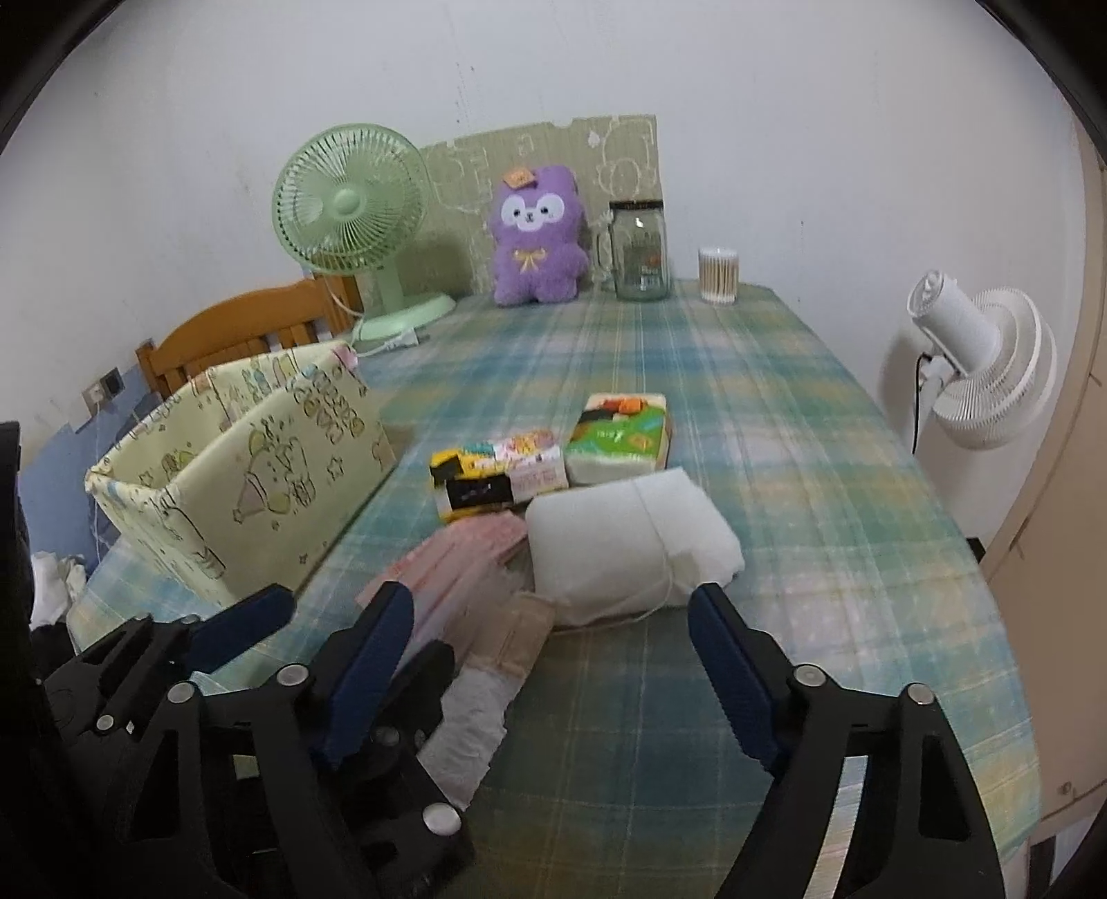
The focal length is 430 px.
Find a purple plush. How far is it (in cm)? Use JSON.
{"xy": [540, 260], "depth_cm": 52.7}
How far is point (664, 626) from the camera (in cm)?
16.8
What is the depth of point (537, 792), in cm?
11.9
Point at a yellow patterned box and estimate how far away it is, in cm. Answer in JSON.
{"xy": [236, 485], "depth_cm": 16.1}
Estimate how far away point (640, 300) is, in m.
0.53
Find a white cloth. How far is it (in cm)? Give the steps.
Position in the image: (620, 548)
Endpoints: (533, 566), (729, 527)
Apparent size = sqrt((729 - 533)**2 + (566 - 527)**2) = 200 px
True size ~ 8.8 cm
Distance from the camera = focal length * true size / apparent size = 430 * 8.8 / 200 = 18.9 cm
